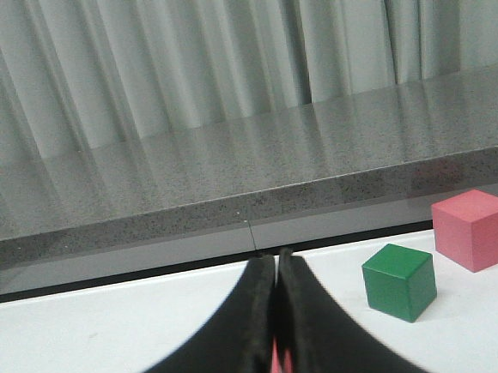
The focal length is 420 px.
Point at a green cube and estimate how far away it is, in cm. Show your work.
Location: (399, 276)
Edges: (363, 272), (436, 292)
Size in the image = sqrt((436 - 363)**2 + (292 - 272)**2) = 76 px
Real size ~ 7.4 cm
Depth = focal length * real size / size in the image = 420 * 7.4 / 76 = 40.9 cm
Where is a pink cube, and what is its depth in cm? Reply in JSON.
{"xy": [476, 223], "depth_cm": 42.9}
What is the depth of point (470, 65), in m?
1.124
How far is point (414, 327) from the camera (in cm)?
39.2
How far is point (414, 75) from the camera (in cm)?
110.7
